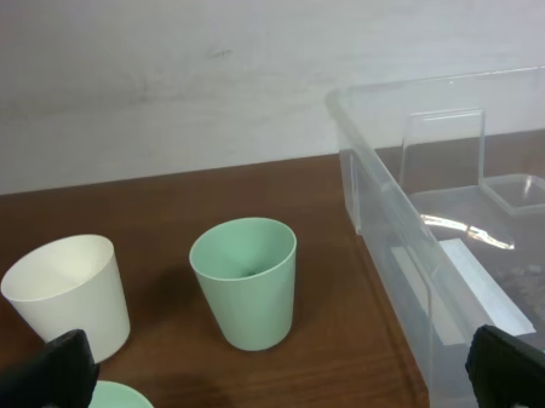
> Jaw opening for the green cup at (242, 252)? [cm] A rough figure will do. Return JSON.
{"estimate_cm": 7}
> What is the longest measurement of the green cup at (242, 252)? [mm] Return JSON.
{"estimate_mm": 101}
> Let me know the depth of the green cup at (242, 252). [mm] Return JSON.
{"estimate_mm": 330}
